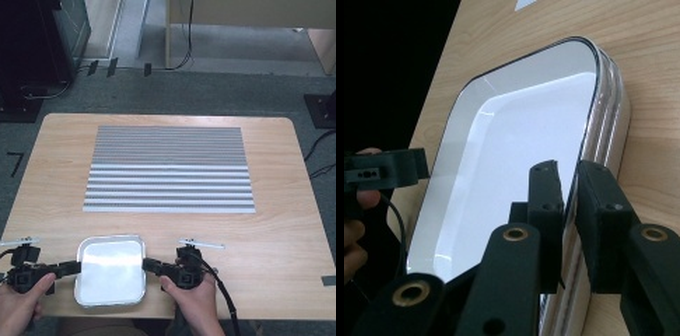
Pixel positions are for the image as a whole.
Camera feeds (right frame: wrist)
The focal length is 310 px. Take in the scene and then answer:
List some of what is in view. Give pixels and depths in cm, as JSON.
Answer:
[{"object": "tray", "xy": [526, 118], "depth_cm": 19.4}]

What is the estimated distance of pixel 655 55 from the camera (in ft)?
0.436

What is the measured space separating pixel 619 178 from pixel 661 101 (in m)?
0.037

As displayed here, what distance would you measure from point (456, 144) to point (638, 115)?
0.147 meters

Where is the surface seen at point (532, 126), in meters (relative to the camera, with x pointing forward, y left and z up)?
(0.187, -0.013, 0.025)

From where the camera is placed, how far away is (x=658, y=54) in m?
0.132

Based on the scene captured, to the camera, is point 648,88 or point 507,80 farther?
point 507,80

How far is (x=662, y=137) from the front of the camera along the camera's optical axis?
118 mm

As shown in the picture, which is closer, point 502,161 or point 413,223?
point 502,161

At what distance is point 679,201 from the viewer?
10.6 centimetres

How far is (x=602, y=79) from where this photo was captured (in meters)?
0.113

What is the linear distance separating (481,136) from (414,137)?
0.208 metres

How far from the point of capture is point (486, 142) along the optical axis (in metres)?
0.227

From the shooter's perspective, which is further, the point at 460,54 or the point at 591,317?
the point at 460,54

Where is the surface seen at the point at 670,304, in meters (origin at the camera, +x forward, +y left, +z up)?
(0.047, -0.026, -0.022)

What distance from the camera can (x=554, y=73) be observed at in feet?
0.566

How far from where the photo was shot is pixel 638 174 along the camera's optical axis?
123 millimetres

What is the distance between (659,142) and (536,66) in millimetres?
85
